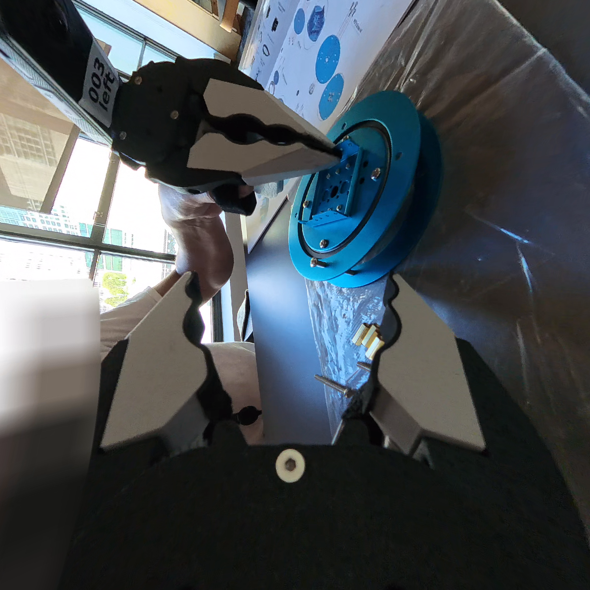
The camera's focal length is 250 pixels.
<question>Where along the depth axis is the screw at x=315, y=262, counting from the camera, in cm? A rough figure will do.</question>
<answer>16 cm</answer>
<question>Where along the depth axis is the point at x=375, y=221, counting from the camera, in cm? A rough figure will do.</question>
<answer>13 cm</answer>
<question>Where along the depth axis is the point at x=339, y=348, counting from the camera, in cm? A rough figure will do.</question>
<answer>18 cm</answer>
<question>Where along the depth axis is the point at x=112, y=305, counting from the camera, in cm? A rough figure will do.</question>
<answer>174 cm</answer>
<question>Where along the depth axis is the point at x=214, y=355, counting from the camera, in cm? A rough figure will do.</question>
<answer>43 cm</answer>
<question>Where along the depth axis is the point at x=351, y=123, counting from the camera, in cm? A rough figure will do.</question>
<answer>16 cm</answer>
